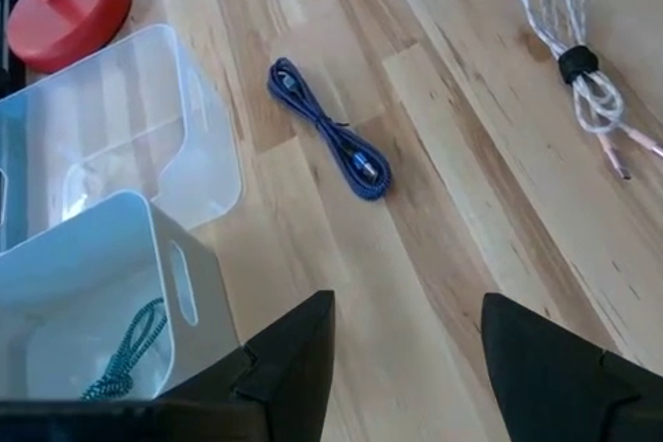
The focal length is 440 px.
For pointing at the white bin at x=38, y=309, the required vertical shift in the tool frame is down.
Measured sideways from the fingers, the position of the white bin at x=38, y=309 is 28cm to the left.
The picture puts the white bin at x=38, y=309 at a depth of 35cm.
